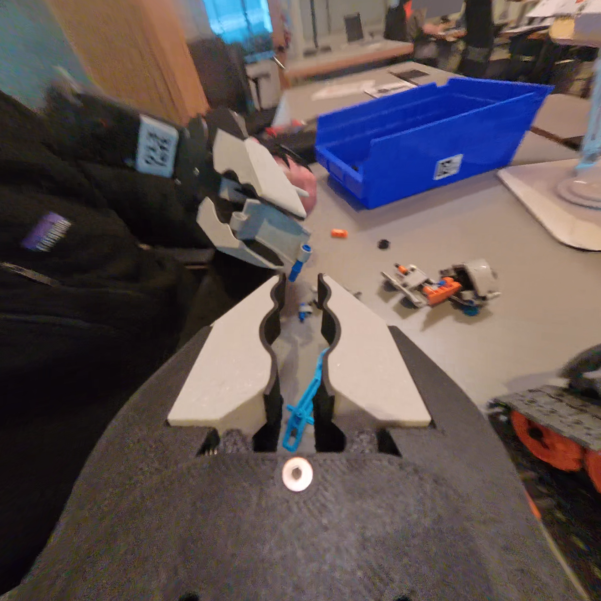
From the look of it, the panel seen at (266, 224) is 13.9 centimeters from the camera.
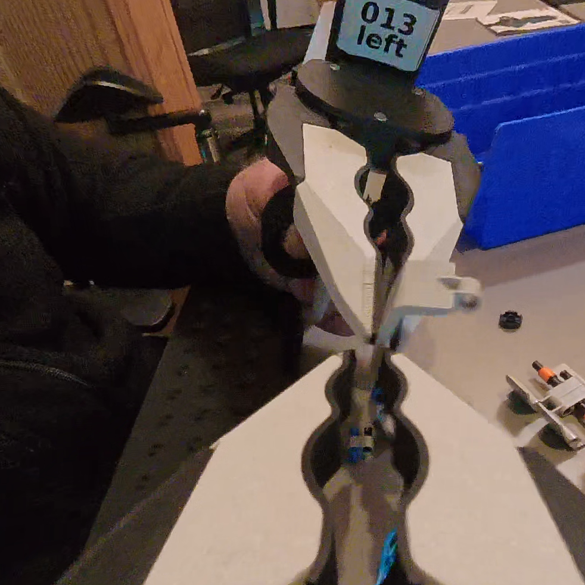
From the look of it, the light grey bracket seen at (435, 293) is 13.2 centimeters from the camera.
